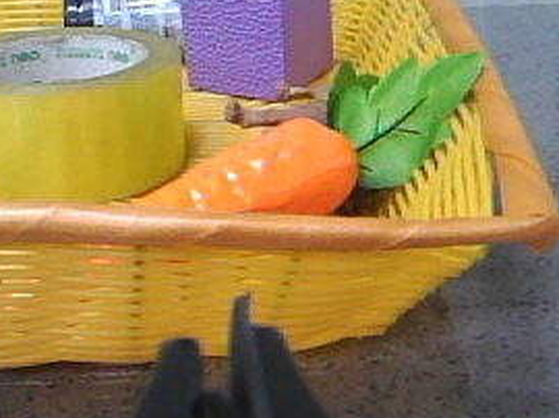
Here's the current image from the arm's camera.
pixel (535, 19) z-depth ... 0.709 m
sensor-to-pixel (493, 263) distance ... 0.378 m
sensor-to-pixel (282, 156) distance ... 0.343 m
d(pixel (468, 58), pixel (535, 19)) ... 0.376 m
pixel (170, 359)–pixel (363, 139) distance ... 0.273 m
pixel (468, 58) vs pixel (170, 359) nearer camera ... pixel (170, 359)
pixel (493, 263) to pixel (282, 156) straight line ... 0.091 m
